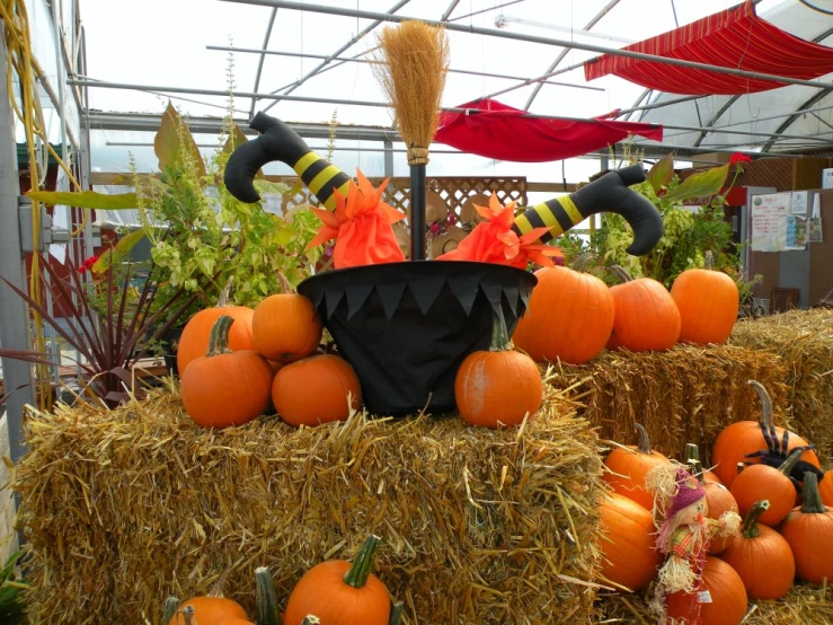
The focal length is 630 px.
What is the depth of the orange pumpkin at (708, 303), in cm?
259.0
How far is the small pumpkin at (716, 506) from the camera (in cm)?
188.2
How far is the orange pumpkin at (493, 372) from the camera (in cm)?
131.2
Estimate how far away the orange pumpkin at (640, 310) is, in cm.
233.2
